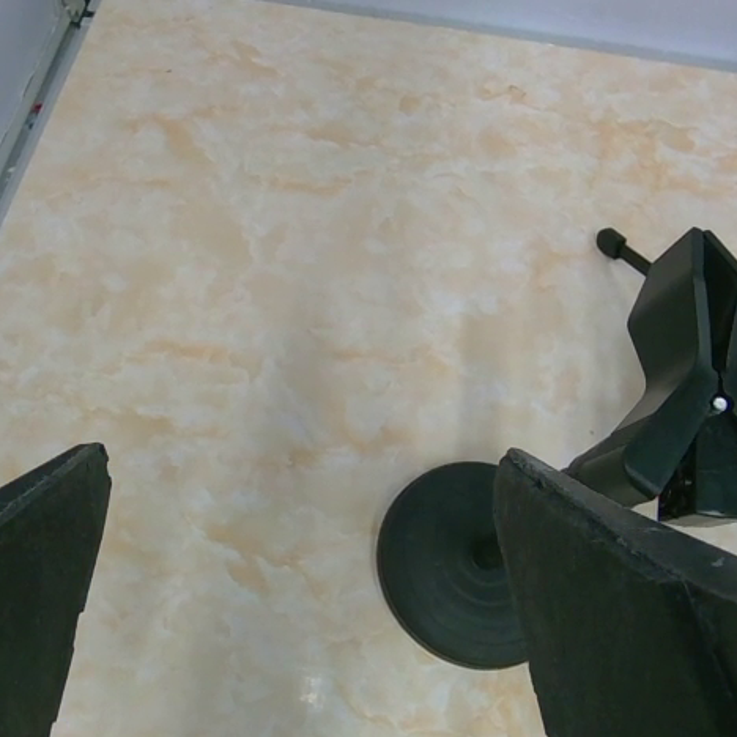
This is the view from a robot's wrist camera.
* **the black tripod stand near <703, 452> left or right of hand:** right
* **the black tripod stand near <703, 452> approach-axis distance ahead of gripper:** 1.3 cm
